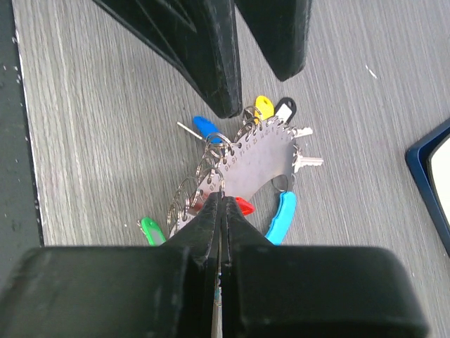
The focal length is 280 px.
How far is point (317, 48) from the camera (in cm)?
31.8
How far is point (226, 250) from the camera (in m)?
0.077
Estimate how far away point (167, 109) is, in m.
0.247
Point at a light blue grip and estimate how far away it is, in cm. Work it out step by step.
Position in the image: (280, 224)
Opposite edges: (275, 215), (292, 221)
Size in the image = sqrt((292 - 275)^2 + (221 - 215)^2) = 18 px
True size ≈ 1.8 cm
Depth = focal length * true size / size in the image = 280 * 1.8 / 18 = 28.0 cm
